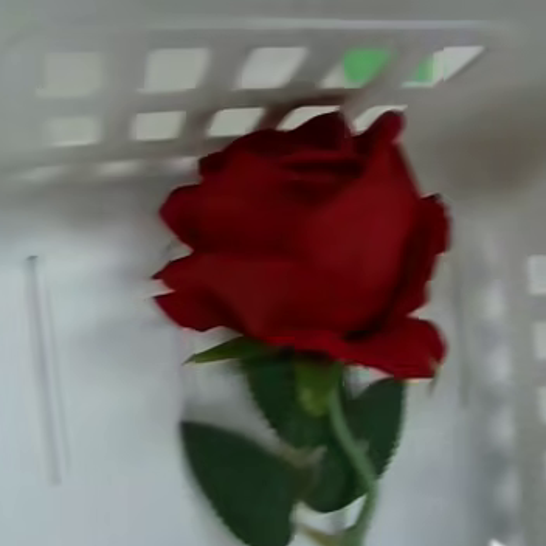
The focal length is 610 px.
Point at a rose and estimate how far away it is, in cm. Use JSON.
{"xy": [317, 236], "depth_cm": 17.0}
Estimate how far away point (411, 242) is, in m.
0.181
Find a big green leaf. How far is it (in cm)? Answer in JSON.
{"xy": [255, 495], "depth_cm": 21.2}
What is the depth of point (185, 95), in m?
0.165
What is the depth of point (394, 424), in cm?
22.3
